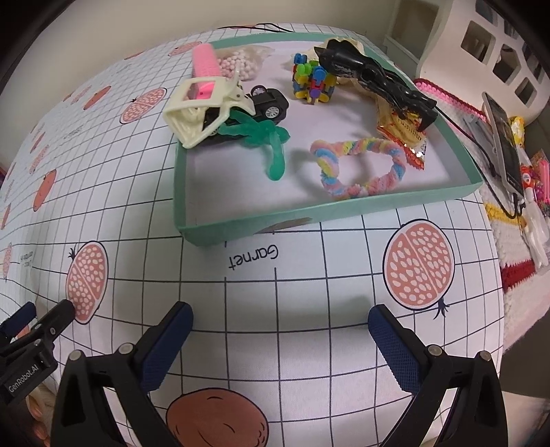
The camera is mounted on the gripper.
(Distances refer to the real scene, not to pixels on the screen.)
Question: How far is the spot at pixel column 454, row 213 to the spot at pixel column 166, row 177?
Answer: Straight line: 240 millimetres.

Question: The spot at pixel column 225, row 94 vs the spot at pixel column 360, row 305, which is nearer the lens?
Answer: The spot at pixel column 225, row 94 is nearer.

Question: Determine the distance from the spot at pixel column 225, row 94 to the spot at pixel column 339, row 193.
Answer: It's about 86 millimetres.

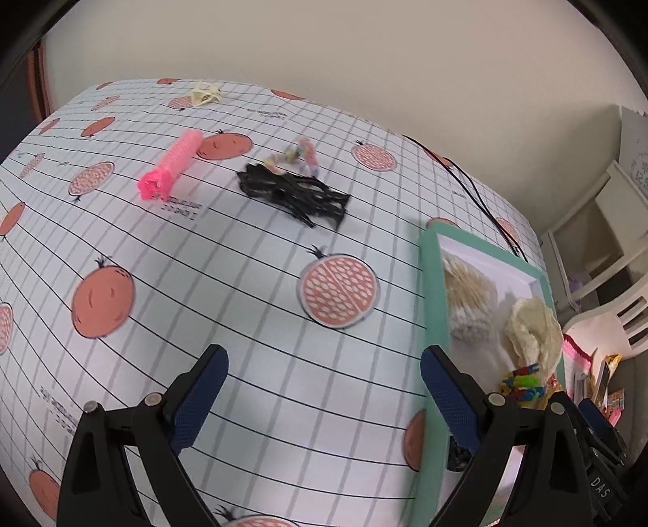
Question: How far is the spot at pixel column 369, row 356 to the spot at pixel column 358, row 230?
Answer: Straight line: 118 millimetres.

Question: The spot at pixel column 458, row 176 vs the spot at pixel column 329, row 290, which is nearer the lens?
Answer: The spot at pixel column 329, row 290 is nearer.

Question: Determine the distance from the spot at pixel column 287, row 67 to the spot at pixel column 329, row 290.
Answer: It's about 447 millimetres.

